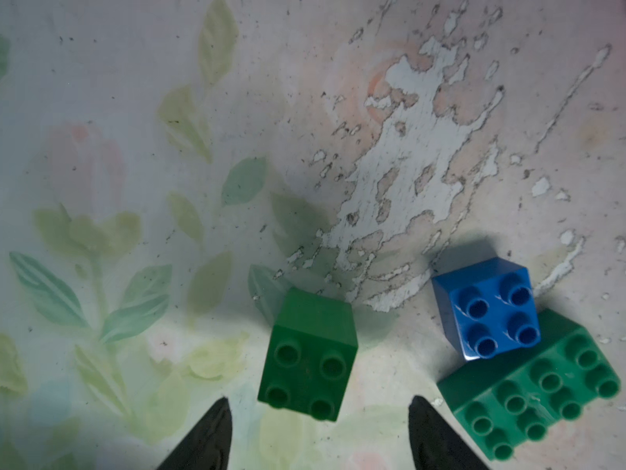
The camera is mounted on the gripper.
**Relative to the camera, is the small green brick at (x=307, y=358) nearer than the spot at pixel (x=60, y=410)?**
Yes

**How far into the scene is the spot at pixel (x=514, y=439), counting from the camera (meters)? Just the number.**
0.114

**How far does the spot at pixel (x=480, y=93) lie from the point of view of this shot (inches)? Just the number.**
4.3

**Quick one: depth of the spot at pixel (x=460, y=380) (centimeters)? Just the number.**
12.4

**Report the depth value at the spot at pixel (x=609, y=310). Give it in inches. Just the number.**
4.7

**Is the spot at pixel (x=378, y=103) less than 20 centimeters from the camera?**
Yes

